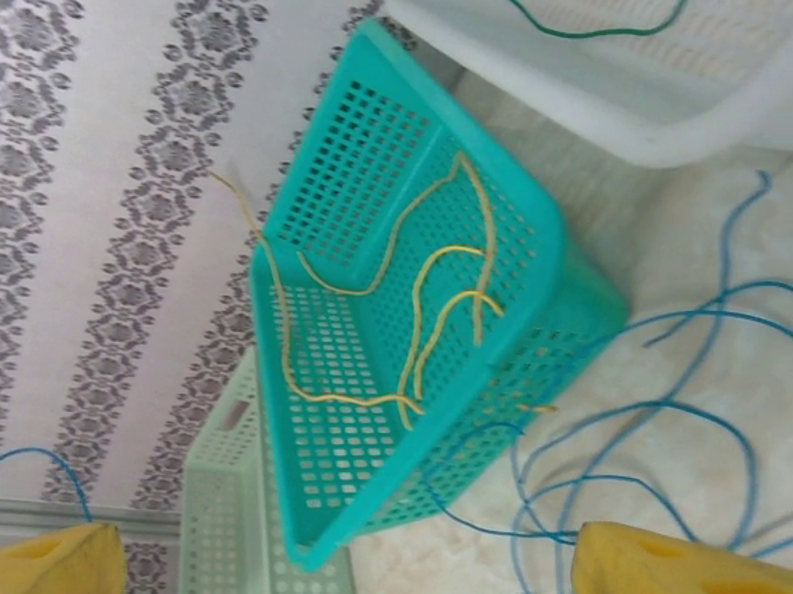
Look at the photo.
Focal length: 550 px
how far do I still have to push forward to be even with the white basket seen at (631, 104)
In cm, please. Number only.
16
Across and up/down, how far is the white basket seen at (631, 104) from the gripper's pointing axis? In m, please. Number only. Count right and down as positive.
(+0.11, -0.06)
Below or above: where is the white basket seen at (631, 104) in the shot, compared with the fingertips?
above
